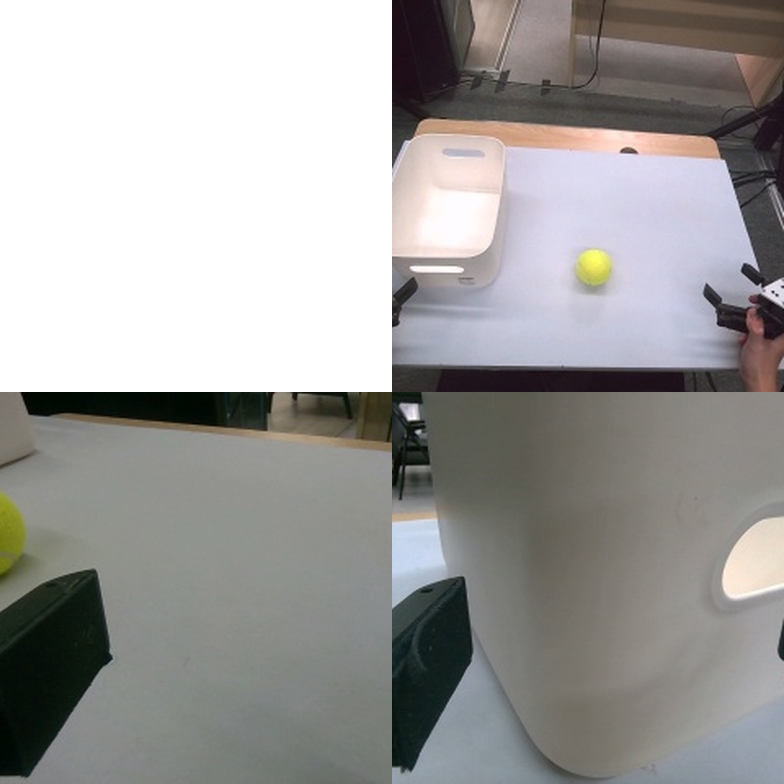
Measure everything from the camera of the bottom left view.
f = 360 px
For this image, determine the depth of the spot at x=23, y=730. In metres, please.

0.066 m.

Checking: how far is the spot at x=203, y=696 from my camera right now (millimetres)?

157 mm or so.

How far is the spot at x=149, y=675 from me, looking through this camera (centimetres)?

It's roughly 17.2 cm from the lens.

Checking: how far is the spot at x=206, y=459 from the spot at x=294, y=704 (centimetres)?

approx 31.7 cm

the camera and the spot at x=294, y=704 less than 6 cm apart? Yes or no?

no

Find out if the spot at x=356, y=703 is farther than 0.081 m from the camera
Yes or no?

yes

